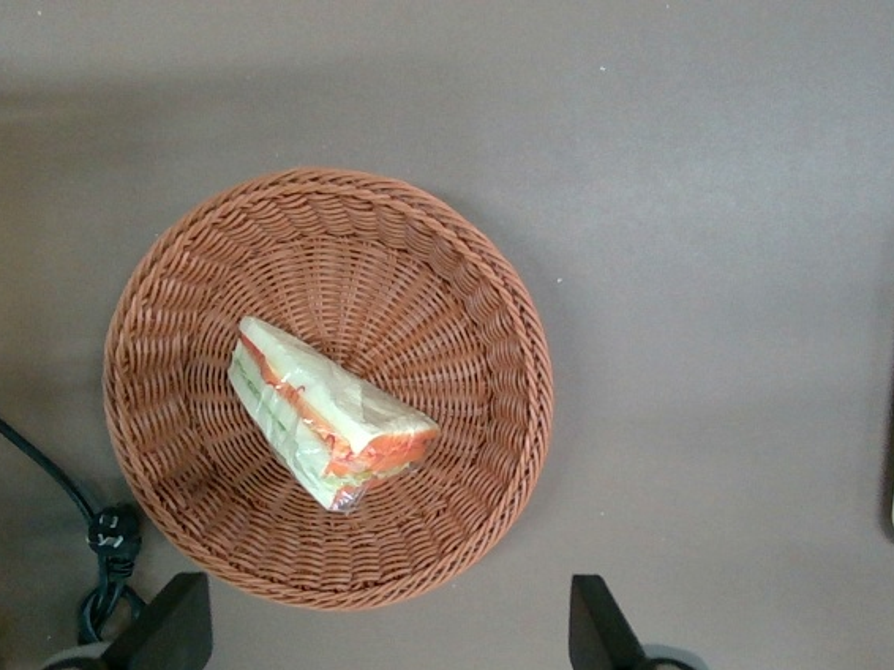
> Quick one: is the basket at 349,259 leftward of the tool tip? Yes or no?
Yes
> Give the along-axis distance from the fingertip plane to the basket at 349,259. [m] A rough figure will do. Use a full sentence.
To be level with the basket at 349,259, the gripper must still advance 0.28 m.
> Based on the wrist camera, what up or down move of the end effector aligns it with the basket at 349,259? [m] A rough figure will do. Use a full sentence.
In the wrist view, the vertical jog that puts the tool tip in line with the basket at 349,259 is 0.10 m up.
